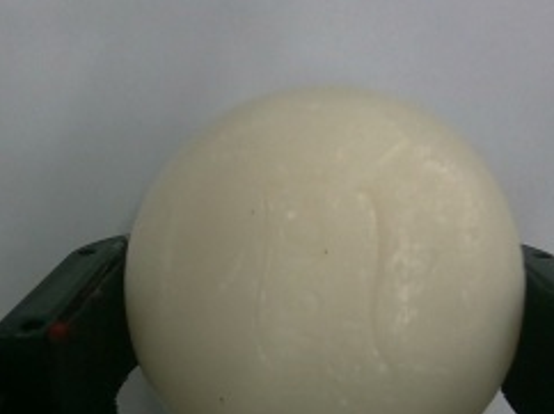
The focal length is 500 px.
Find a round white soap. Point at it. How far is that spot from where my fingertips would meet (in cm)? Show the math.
Where the fingertips would meet: pixel (306, 282), depth ≈ 11.2 cm
Round white soap: pixel (326, 268), depth ≈ 6.8 cm
Ahead = object depth - fingertip depth = 6.8 - 11.2 = -4.4 cm
Right of the fingertips ≈ -0.1 cm
Down from the fingertips ≈ -0.4 cm
Straight-line distance = sqrt(ahead^2 + right^2 + down^2) = sqrt((-4.4)^2 + (-0.1)^2 + (-0.4)^2) = 4.4 cm
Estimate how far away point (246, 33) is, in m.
0.12
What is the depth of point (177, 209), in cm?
7.4
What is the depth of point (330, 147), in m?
0.07
